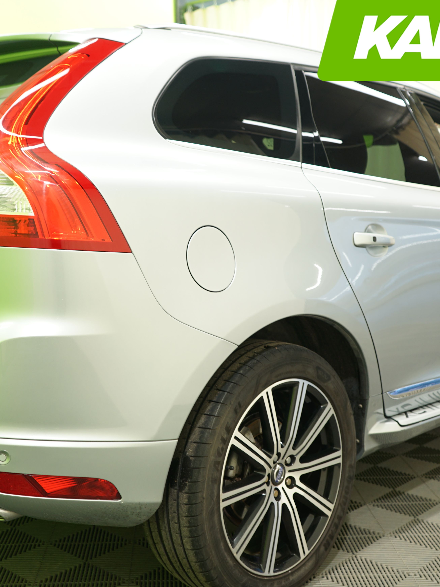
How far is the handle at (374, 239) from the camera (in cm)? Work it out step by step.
Edge pixels: (353, 239), (395, 240)
True size ≈ 12.9 cm
Size in pixels = √((395 − 353)² + (240 − 239)²) = 42 px
Focal length ≈ 790 px
Depth = focal length × true size ÷ size in pixels = 790 × 12.9 ÷ 42 = 242.6 cm
